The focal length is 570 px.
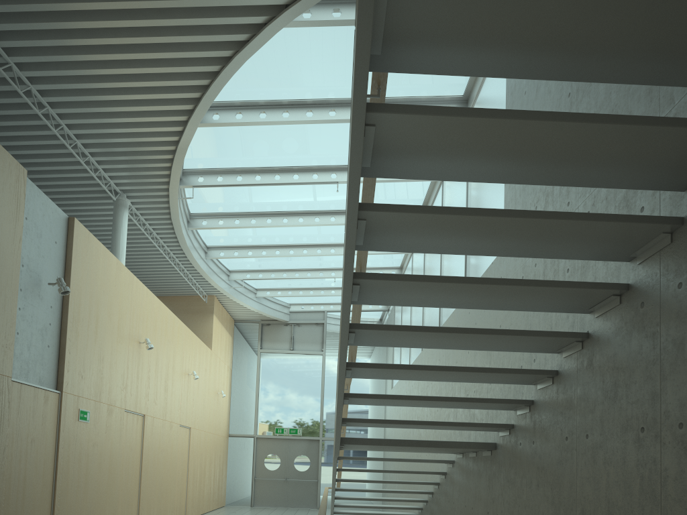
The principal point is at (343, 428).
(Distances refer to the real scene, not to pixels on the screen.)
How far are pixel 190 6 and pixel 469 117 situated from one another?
426cm

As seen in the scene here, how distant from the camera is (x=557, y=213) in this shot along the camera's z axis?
2.63 m

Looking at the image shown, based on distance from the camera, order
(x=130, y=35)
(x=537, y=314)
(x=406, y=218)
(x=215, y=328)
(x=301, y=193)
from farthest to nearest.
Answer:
(x=215, y=328)
(x=301, y=193)
(x=130, y=35)
(x=537, y=314)
(x=406, y=218)

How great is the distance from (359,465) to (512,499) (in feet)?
40.6

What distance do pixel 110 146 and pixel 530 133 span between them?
6.73 meters

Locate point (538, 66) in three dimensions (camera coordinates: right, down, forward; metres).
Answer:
(0.71, -1.32, 2.09)

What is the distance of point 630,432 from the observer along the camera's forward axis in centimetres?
304

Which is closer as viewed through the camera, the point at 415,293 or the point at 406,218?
the point at 406,218

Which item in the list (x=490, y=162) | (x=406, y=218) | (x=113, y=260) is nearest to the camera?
(x=490, y=162)

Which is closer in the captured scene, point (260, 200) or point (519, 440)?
point (519, 440)

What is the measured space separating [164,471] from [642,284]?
9270 millimetres

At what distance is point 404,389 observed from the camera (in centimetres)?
1283

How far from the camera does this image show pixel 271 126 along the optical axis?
781 cm

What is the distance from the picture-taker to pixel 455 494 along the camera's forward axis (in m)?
7.20

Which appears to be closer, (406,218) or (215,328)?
(406,218)

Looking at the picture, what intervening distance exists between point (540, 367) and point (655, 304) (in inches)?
61.8

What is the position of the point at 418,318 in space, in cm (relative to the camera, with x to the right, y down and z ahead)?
(148, -216, 1119)

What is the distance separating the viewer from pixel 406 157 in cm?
244

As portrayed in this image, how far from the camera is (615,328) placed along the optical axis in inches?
128

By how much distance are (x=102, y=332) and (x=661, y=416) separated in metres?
6.91

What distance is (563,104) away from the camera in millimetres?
4129

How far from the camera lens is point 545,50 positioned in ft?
6.58

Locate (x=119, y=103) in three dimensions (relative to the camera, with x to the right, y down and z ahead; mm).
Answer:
(-2533, -3663, 6433)
